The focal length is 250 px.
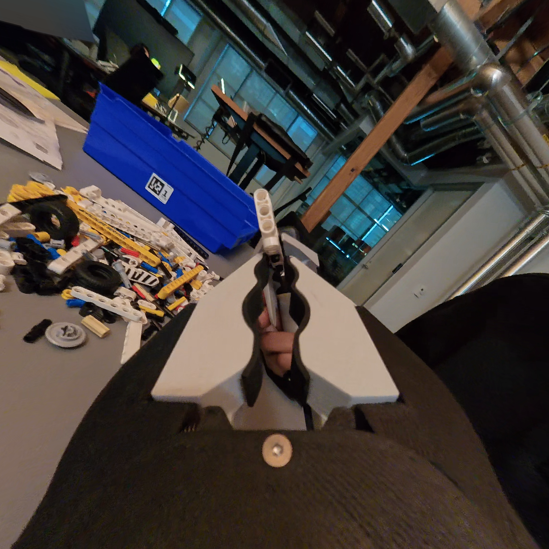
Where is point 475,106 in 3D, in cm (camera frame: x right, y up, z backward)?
(171.7, 142.6, -211.8)

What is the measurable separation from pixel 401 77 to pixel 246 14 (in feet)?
9.335

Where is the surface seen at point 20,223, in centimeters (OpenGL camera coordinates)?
(-19.0, 3.8, -19.3)

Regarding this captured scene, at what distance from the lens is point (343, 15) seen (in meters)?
3.271

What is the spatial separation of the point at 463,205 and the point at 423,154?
1.037m

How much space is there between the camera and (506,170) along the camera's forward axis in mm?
2546

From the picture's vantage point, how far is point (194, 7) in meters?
5.040

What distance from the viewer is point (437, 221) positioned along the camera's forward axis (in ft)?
10.519

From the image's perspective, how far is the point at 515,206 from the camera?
2.628m

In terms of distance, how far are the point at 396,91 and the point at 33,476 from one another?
461.3 centimetres

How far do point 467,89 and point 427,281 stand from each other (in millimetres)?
1811

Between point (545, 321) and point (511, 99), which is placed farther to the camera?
point (511, 99)

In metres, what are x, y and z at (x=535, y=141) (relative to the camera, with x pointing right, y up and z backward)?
(2.123, 1.080, -2.002)

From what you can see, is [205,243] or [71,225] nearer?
[71,225]

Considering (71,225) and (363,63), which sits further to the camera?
(363,63)

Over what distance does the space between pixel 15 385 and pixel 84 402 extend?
2.9 centimetres

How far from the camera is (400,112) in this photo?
2548 millimetres

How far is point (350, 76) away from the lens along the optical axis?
12.772ft

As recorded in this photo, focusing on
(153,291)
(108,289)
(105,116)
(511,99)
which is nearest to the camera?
(108,289)

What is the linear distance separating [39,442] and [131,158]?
1.345 ft

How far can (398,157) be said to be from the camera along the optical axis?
3720 millimetres

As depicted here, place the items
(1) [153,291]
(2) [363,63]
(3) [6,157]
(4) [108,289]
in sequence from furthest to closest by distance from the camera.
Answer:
1. (2) [363,63]
2. (3) [6,157]
3. (1) [153,291]
4. (4) [108,289]

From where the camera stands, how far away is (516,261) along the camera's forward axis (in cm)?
240.4
